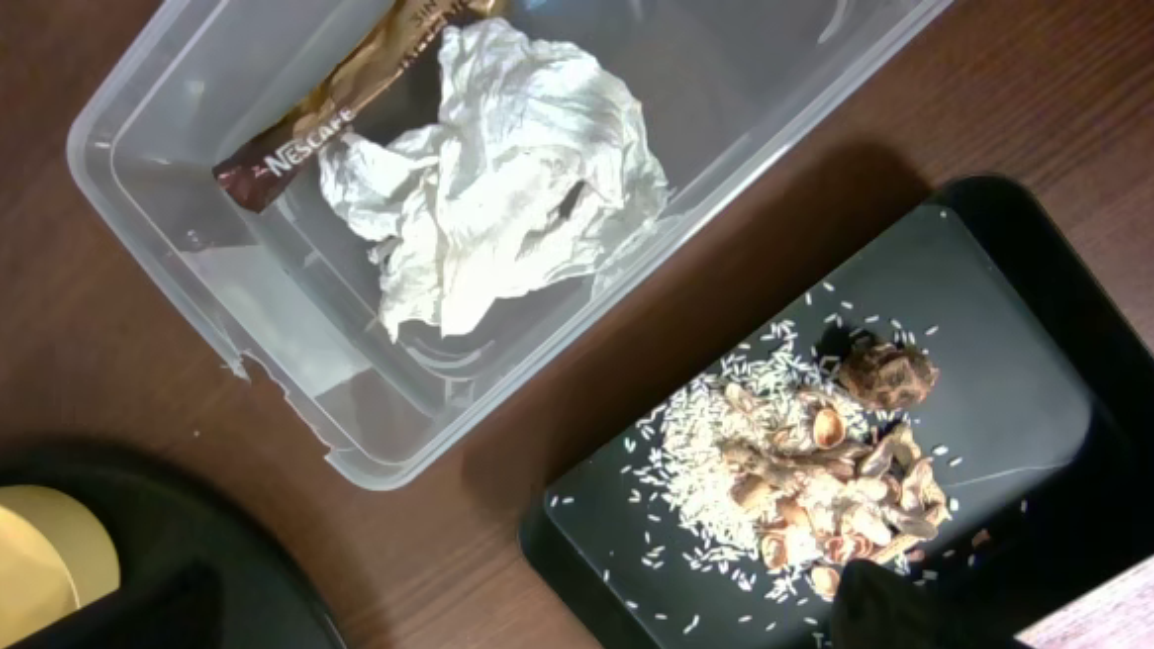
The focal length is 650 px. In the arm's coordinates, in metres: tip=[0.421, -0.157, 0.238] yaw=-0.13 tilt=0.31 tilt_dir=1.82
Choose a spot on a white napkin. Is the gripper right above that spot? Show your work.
White napkin: pixel (454, 196)
Going straight down, the gripper lands at: (583, 357)
Offset right in the image ≈ -0.058 m
Offset up in the image ≈ 0.078 m
Image right, in the arm's axes = (cos(yaw), sin(yaw)) = (cos(-0.13), sin(-0.13)) = (0.992, -0.130)
Image up, in the arm's axes = (-sin(yaw), cos(yaw)) = (0.130, 0.992)
Move = offset right * image right + offset up * image up = -0.058 * (0.992, -0.130) + 0.078 * (0.130, 0.992) = (-0.047, 0.085) m
Goal = tip + move = (0.421, -0.157) + (-0.047, 0.085) = (0.374, -0.072) m
Distance to move = sqrt((-0.047)^2 + 0.085^2) = 0.097 m
Lined up (within 0.02 m)? 0.097 >= 0.02, so no
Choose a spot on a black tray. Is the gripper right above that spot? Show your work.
Black tray: pixel (1042, 406)
Going straight down, the gripper lands at: (583, 357)
Offset right in the image ≈ 0.223 m
Offset up in the image ≈ -0.018 m
Image right, in the arm's axes = (cos(yaw), sin(yaw)) = (cos(-0.13), sin(-0.13)) = (0.992, -0.130)
Image up, in the arm's axes = (-sin(yaw), cos(yaw)) = (0.130, 0.992)
Move = offset right * image right + offset up * image up = 0.223 * (0.992, -0.130) + (-0.018) * (0.130, 0.992) = (0.219, -0.047) m
Goal = tip + move = (0.421, -0.157) + (0.219, -0.047) = (0.640, -0.204) m
Distance to move = sqrt(0.219^2 + (-0.047)^2) = 0.224 m
Lined up (within 0.02 m)? 0.224 >= 0.02, so no
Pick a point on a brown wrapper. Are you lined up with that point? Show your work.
Brown wrapper: pixel (256, 175)
Going straight down, the gripper lands at: (583, 357)
Offset right in the image ≈ -0.152 m
Offset up in the image ≈ 0.088 m
Image right, in the arm's axes = (cos(yaw), sin(yaw)) = (cos(-0.13), sin(-0.13)) = (0.992, -0.130)
Image up, in the arm's axes = (-sin(yaw), cos(yaw)) = (0.130, 0.992)
Move = offset right * image right + offset up * image up = -0.152 * (0.992, -0.130) + 0.088 * (0.130, 0.992) = (-0.139, 0.107) m
Goal = tip + move = (0.421, -0.157) + (-0.139, 0.107) = (0.282, -0.050) m
Distance to move = sqrt((-0.139)^2 + 0.107^2) = 0.175 m
Lined up (within 0.02 m)? 0.175 >= 0.02, so no
